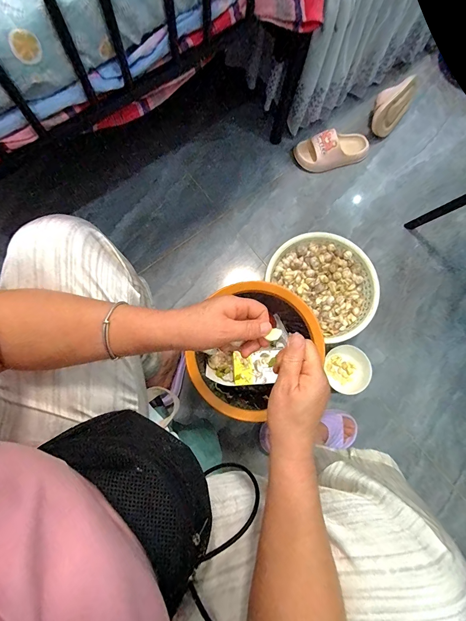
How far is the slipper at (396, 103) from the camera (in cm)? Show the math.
Opposite edges: (414, 75), (373, 135)
True size across the view: about 23.3 cm
Apparent size = sqrt((414 - 373)^2 + (135 - 75)^2) = 73 px
Focal length: about 300 px
Distance from the camera = focal length * true size / apparent size = 300 * 23.3 / 73 = 95.8 cm
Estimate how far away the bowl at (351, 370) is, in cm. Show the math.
Opposite edges: (348, 344), (348, 395)
True size across the view: about 13.5 cm
Apparent size = 395 - 344 = 51 px
Distance from the camera = focal length * true size / apparent size = 300 * 13.5 / 51 = 79.4 cm
